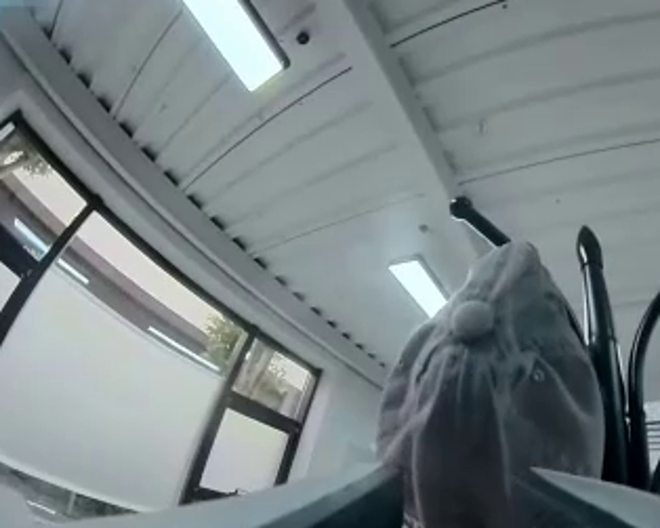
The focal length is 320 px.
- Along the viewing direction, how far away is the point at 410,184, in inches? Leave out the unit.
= 64.0
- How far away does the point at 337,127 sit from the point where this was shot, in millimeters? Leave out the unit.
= 1568
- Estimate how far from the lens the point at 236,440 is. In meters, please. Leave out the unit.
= 2.622
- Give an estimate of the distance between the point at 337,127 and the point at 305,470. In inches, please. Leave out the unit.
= 108.4
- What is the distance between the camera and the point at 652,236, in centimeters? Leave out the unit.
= 109.4
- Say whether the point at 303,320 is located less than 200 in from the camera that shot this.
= yep
